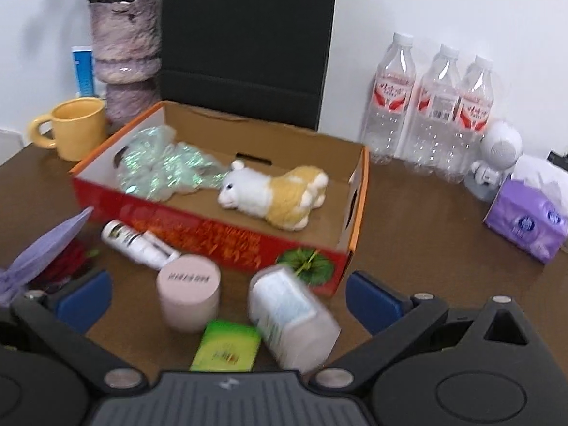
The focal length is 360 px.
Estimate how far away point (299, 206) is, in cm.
41.5
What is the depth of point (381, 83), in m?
0.517
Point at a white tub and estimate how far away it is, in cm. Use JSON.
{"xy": [291, 323], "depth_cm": 26.7}
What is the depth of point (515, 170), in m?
0.440
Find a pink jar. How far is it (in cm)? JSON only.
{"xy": [188, 291], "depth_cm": 30.5}
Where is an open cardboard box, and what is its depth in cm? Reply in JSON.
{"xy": [357, 207], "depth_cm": 37.8}
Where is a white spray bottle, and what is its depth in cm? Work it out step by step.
Position in the image: (139, 243)
Endpoints: (130, 259), (148, 231)
Size in pixels = sqrt((148 - 130)**2 + (259 - 231)**2) = 33 px
True size ~ 3.8 cm
Distance from the camera = focal length * true size / size in pixels = 360 * 3.8 / 33 = 41.5 cm
